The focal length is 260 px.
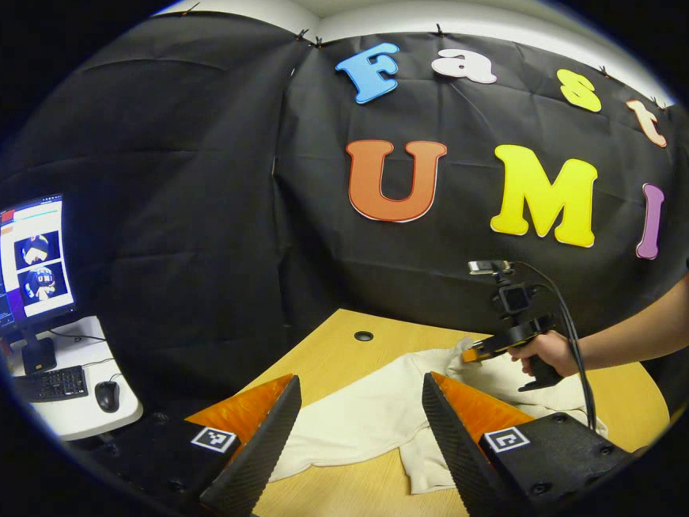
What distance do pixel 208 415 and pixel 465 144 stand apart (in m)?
0.803

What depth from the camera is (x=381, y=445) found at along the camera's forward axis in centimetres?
27.1

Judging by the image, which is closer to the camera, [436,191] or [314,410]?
[314,410]

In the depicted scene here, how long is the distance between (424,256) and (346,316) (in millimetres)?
308

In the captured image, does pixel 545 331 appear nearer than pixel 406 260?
Yes

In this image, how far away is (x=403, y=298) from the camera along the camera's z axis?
0.746m

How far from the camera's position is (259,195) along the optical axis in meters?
0.775

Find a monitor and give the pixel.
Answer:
(25,260)

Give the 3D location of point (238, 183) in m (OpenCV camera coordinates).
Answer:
(-0.340, -0.272, 0.723)

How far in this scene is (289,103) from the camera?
28.63 inches

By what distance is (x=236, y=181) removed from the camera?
71.6cm

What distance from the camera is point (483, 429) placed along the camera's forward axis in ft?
0.221

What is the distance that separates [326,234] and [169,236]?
0.496m

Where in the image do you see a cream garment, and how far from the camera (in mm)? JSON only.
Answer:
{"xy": [369, 414], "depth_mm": 342}

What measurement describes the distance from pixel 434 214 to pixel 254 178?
57.4cm

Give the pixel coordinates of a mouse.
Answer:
[107, 394]

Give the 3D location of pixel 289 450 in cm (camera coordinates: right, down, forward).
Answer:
(-9.0, 31.2, 26.0)

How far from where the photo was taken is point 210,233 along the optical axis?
698 millimetres

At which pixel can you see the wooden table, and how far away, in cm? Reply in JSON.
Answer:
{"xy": [329, 355], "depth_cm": 54.4}

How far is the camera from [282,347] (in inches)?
35.99

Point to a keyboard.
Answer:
(49, 382)

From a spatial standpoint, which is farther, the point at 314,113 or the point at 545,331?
the point at 314,113
